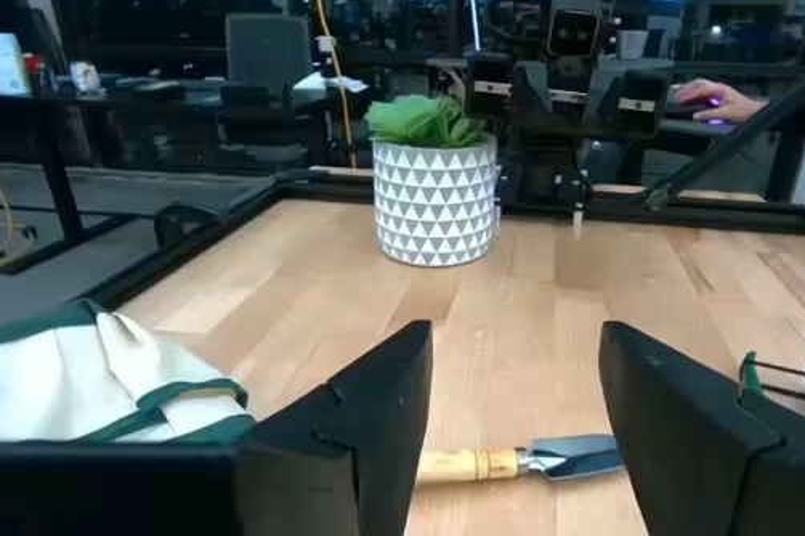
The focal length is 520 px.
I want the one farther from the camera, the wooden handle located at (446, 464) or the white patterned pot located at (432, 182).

the white patterned pot

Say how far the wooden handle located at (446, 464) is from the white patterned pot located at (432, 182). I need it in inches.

11.6in

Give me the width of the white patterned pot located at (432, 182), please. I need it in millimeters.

125mm

